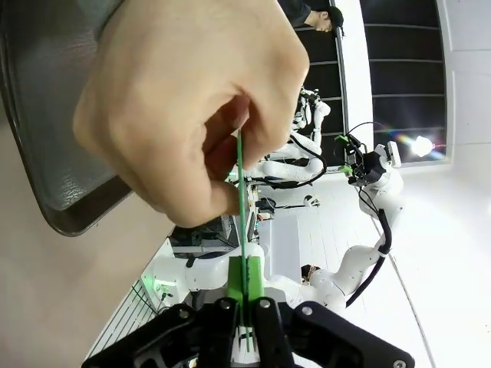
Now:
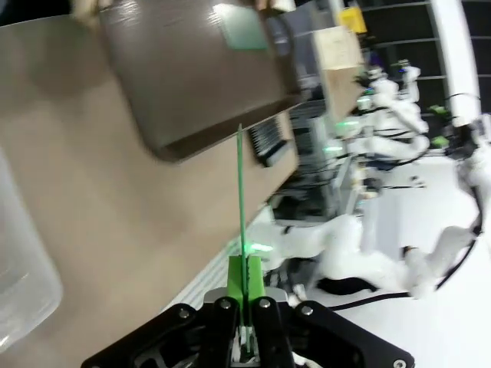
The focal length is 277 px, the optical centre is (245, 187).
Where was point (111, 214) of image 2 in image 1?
[15, 265]
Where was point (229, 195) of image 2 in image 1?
[132, 233]
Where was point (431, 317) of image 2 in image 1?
hidden
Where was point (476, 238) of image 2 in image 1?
[382, 256]
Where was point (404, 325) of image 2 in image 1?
hidden
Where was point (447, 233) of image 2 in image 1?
[353, 252]
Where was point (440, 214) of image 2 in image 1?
[336, 229]
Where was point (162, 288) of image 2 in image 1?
[76, 340]
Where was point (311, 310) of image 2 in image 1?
on the gripper
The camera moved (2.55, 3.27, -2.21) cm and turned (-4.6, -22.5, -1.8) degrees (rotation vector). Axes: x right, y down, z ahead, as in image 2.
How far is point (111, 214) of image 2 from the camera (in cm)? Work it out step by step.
In image 1: (15, 265)
Lens distortion: too large to triangulate
Estimated depth ~ 43.9 cm
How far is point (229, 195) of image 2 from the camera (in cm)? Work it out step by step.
In image 1: (132, 233)
Lens distortion: too large to triangulate
Estimated depth ~ 72.8 cm
